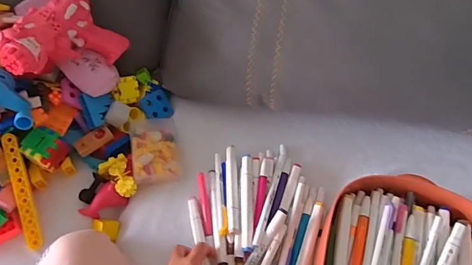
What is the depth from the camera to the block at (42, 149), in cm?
60.9
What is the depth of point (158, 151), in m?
0.64
